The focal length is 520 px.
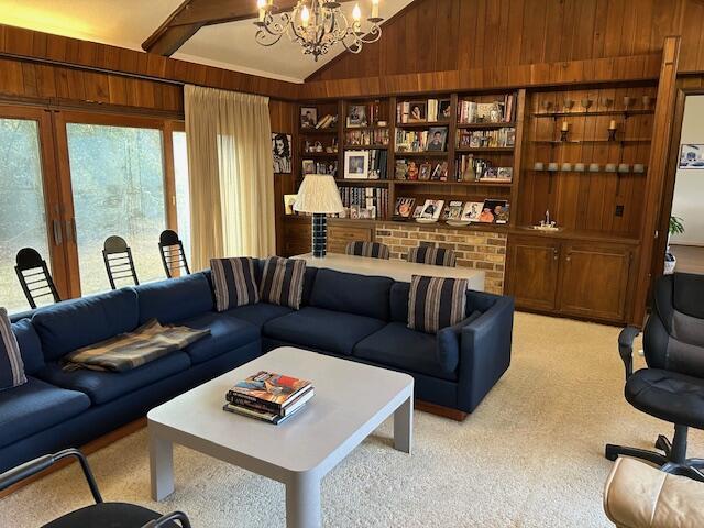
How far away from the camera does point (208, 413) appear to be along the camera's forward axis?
236 centimetres

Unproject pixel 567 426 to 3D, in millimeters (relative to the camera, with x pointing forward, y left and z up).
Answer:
(3068, -1266, -955)

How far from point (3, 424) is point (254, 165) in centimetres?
411

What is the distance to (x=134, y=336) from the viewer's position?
3.29 meters

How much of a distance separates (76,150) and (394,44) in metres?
3.67

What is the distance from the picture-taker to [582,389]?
3.56 m

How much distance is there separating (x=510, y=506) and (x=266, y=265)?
2656mm

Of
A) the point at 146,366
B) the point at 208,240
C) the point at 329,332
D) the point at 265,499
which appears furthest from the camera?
the point at 208,240

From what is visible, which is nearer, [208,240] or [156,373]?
[156,373]

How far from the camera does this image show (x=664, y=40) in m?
4.50

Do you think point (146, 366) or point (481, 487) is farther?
point (146, 366)

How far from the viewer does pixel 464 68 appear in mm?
5723

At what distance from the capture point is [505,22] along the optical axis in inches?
216

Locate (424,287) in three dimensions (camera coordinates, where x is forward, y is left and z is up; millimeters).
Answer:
(3562, -492, -162)

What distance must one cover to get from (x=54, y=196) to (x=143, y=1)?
5.77ft

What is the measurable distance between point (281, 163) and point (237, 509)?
4.78 metres

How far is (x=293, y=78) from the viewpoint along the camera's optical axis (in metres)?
6.56

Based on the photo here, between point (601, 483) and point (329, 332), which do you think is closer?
point (601, 483)

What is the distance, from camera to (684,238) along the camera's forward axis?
961 cm

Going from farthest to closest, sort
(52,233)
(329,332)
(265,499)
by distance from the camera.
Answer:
(52,233) > (329,332) > (265,499)

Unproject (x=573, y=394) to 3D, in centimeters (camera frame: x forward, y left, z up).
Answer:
(349, -148, -87)

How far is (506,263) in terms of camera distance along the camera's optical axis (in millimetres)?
5320

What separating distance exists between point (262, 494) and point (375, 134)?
4.66 metres
